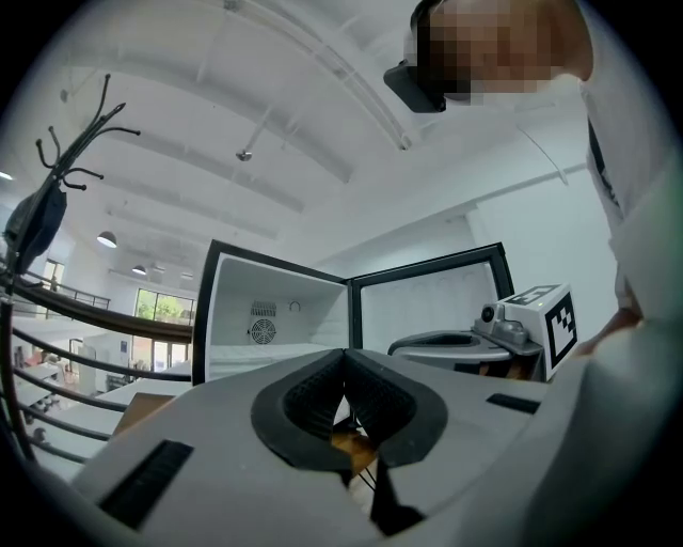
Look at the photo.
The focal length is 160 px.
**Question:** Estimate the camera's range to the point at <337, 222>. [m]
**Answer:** 3.7

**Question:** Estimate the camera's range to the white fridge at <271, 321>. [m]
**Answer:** 0.6

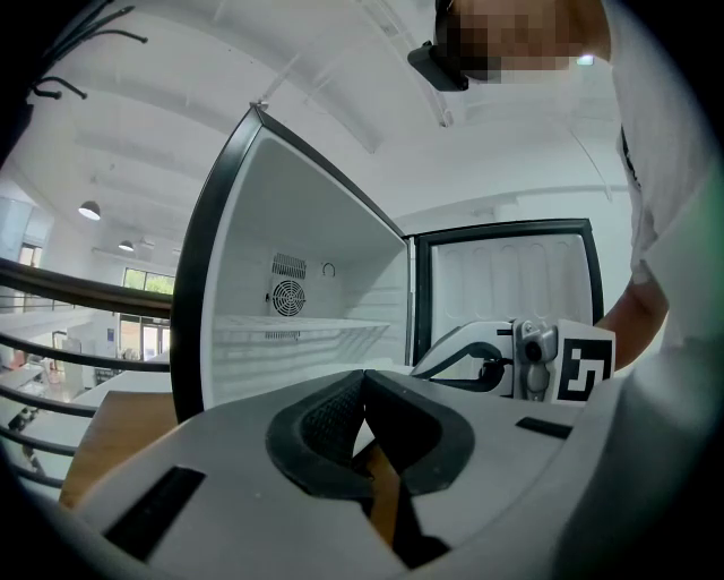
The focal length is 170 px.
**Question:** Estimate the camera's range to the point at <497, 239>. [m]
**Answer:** 0.4

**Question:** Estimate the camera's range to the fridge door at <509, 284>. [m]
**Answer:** 0.3

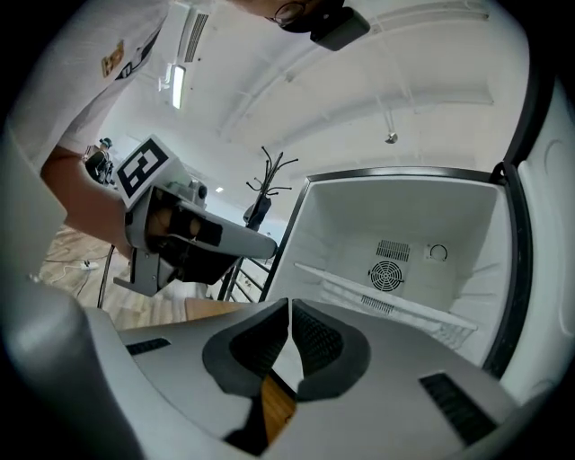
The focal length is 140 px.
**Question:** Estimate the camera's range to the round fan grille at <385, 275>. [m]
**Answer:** 0.3

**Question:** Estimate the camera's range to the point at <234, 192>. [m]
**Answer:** 5.6

